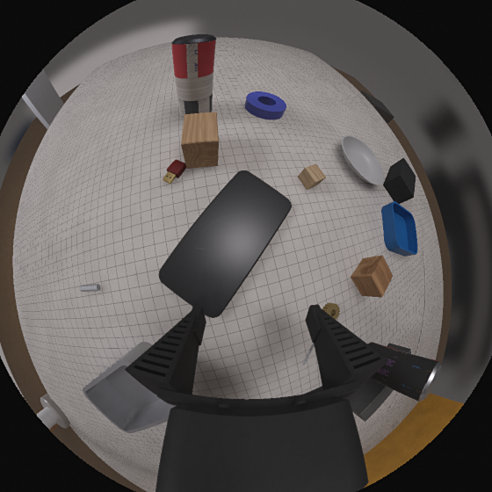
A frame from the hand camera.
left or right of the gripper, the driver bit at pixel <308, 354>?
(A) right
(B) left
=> (A) right
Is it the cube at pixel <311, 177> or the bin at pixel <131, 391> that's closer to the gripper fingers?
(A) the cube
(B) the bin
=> (A) the cube
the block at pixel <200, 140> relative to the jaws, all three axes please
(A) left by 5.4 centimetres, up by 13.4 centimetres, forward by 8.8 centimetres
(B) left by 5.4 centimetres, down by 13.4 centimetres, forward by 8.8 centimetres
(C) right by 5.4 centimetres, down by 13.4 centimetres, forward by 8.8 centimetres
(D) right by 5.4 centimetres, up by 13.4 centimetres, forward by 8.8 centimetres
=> (A) left by 5.4 centimetres, up by 13.4 centimetres, forward by 8.8 centimetres
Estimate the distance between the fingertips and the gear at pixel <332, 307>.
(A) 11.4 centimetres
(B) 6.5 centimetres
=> (A) 11.4 centimetres
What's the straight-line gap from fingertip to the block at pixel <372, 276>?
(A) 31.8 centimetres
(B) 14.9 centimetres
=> (B) 14.9 centimetres
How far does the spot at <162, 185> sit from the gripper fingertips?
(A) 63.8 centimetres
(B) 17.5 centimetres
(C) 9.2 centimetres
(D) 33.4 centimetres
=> (B) 17.5 centimetres
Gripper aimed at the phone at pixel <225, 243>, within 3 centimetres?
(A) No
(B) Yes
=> (A) No
